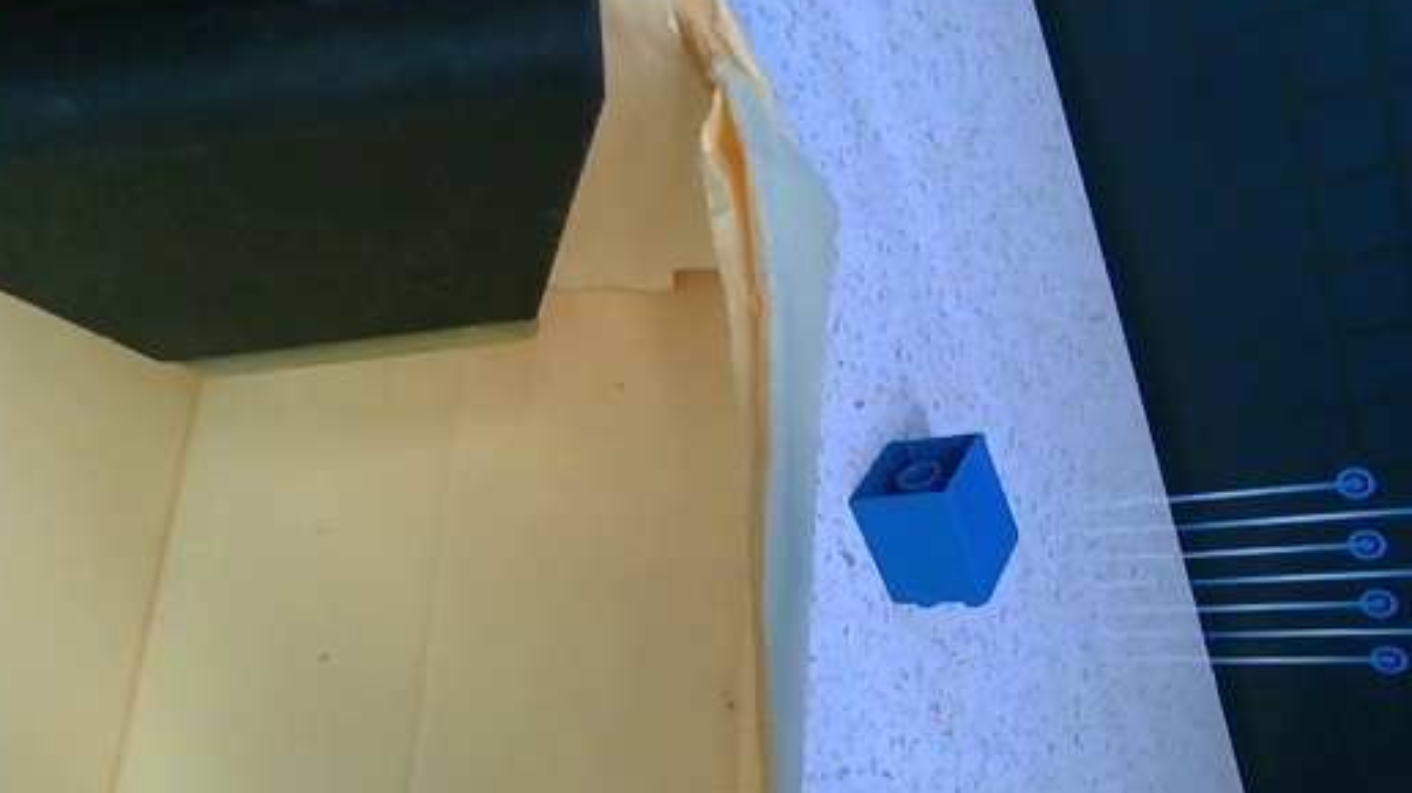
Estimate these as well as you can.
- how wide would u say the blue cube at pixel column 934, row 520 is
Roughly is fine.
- It's about 4 cm across.
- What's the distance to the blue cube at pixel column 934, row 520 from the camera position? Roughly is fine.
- That's 30 cm.
